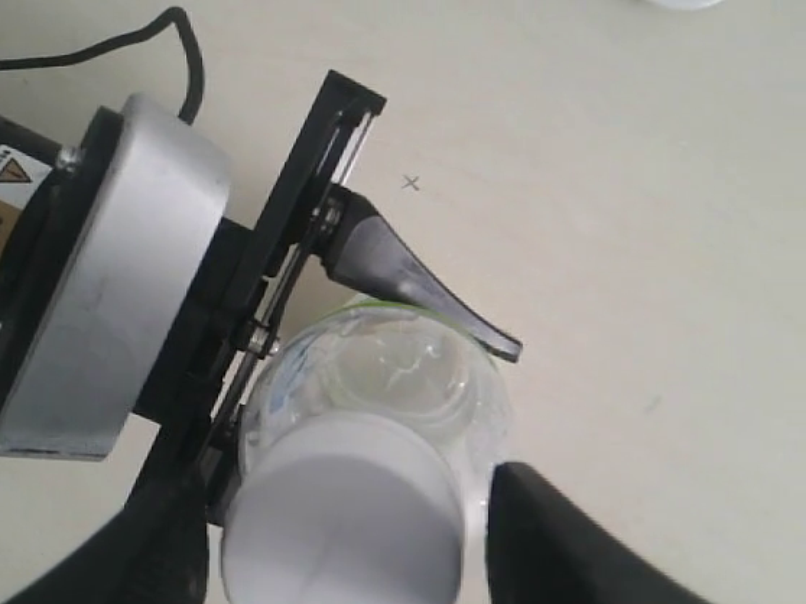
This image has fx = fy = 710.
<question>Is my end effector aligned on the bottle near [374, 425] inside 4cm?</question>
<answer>yes</answer>
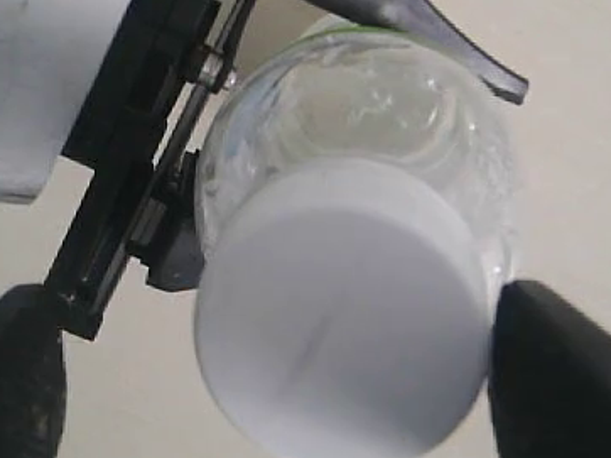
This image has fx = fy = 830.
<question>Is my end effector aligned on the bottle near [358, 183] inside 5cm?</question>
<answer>yes</answer>
